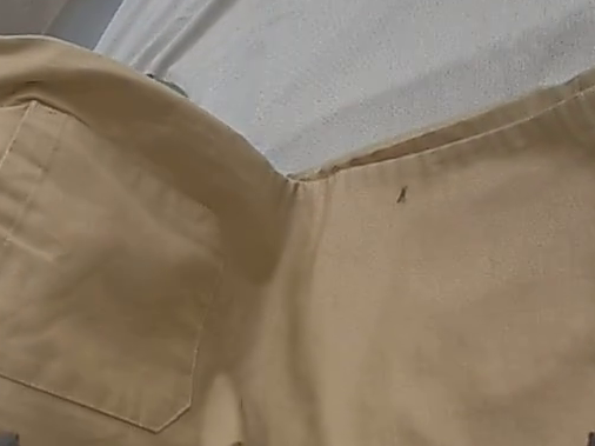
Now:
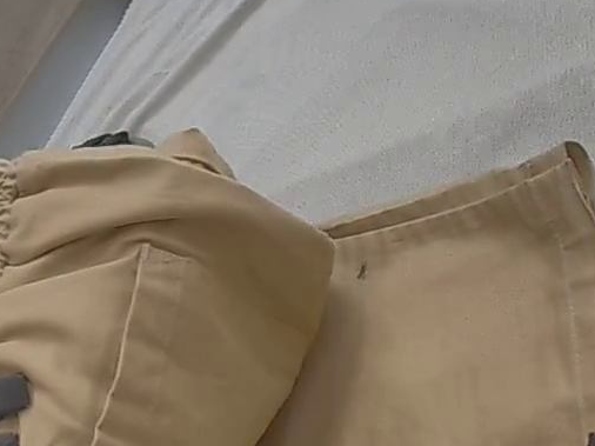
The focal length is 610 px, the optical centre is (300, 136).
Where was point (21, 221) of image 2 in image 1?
moved
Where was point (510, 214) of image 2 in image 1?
[559, 130]
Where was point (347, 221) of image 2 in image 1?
[385, 146]
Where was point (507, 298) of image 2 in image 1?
[557, 215]
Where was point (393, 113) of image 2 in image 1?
[430, 40]
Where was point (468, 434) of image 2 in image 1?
[520, 354]
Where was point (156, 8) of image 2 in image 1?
out of view
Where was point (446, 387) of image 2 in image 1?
[495, 307]
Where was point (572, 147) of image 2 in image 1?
out of view
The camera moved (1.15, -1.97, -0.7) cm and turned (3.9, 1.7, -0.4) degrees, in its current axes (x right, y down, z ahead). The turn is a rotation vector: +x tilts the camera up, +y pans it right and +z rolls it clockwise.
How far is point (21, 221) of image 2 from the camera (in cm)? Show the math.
Same point in image 1: it moved, so can't triangulate
Depth ≈ 21.9 cm
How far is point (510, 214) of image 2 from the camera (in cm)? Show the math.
Same point in image 1: (559, 130)
Lens distortion: too large to triangulate
Depth ≈ 26.3 cm
